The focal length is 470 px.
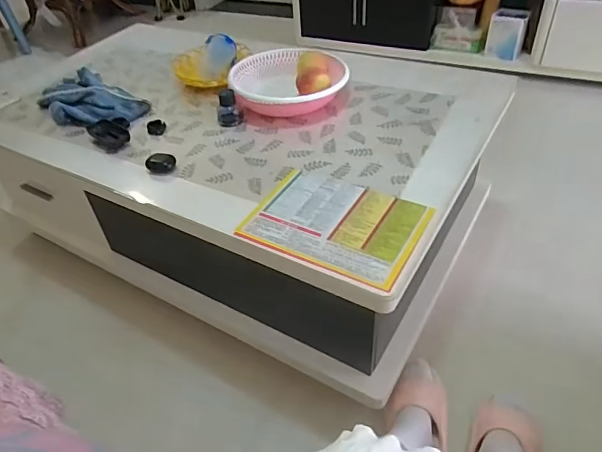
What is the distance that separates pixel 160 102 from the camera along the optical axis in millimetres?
1135

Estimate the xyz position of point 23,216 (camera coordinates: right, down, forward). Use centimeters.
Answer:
(-76.4, -2.7, 124.5)

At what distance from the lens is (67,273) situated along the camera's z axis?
1.131 meters

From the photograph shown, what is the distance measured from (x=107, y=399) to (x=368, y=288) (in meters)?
0.720

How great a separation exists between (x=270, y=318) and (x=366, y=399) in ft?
0.795

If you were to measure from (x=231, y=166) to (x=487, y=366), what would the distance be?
0.741m

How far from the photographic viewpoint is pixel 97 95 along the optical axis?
1099mm

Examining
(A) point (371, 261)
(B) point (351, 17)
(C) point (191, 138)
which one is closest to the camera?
(A) point (371, 261)

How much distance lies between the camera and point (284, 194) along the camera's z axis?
0.819 m

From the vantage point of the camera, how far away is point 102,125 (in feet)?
3.327

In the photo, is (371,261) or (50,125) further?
(50,125)

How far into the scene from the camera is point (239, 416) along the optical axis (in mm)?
1003

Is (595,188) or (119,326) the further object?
(595,188)

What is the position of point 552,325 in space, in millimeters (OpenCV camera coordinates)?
(570, 227, 1106)

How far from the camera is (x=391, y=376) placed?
0.887 m

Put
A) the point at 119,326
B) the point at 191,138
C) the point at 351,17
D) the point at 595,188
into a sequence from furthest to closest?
the point at 351,17 → the point at 595,188 → the point at 119,326 → the point at 191,138

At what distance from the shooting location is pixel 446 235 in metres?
1.112

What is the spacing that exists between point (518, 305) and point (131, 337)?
0.925 metres

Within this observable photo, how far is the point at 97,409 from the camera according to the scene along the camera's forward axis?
1020 mm

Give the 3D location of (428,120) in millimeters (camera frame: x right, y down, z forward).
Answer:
(259, -215, 977)

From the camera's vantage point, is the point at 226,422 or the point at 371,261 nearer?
the point at 371,261

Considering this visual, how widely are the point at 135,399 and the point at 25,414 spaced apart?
46.8 centimetres

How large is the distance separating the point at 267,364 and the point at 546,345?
62.9 centimetres
